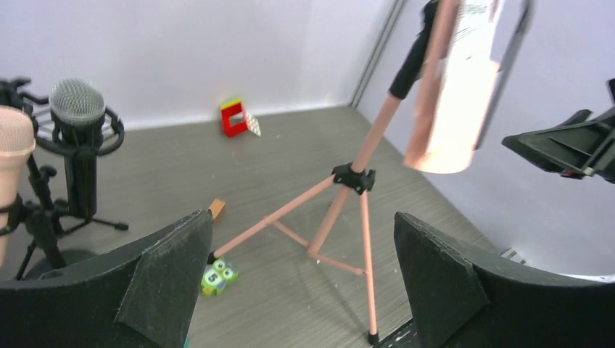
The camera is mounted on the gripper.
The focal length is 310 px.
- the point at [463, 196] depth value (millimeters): 959
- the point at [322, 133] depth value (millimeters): 1022
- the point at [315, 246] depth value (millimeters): 621
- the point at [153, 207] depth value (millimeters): 650
